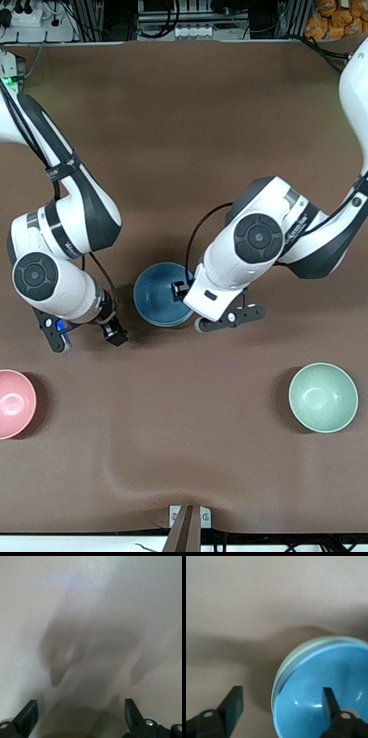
Work out how much the end effector should move sideways and vertically to point at the green bowl near 283,669. Reply in plain English.
Move 0.0 centimetres to the right and 2.3 centimetres up.
Checking: how far is the green bowl near 283,669 from my camera right now? Reply in plain English.
It's about 18.0 centimetres away.
